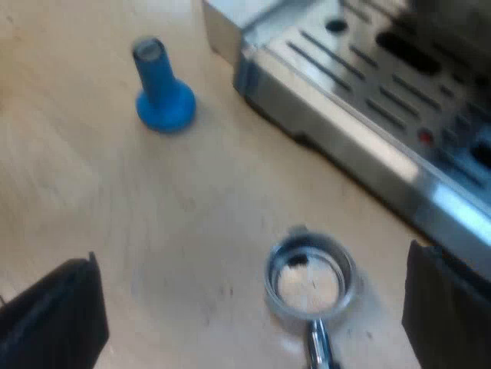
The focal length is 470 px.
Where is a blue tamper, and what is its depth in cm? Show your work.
Location: (161, 80)
Edges: (161, 41), (168, 133)
Span in pixels = sqrt((168 - 161)**2 + (133 - 41)**2) = 92 px
Physical span ~ 7.8 cm
Depth = focal length * physical span / span in pixels = 470 * 7.8 / 92 = 39.8 cm
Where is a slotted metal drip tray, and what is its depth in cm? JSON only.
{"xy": [368, 100], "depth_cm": 34.2}
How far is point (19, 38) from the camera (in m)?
0.466
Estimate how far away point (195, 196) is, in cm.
37.3
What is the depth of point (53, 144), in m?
0.402
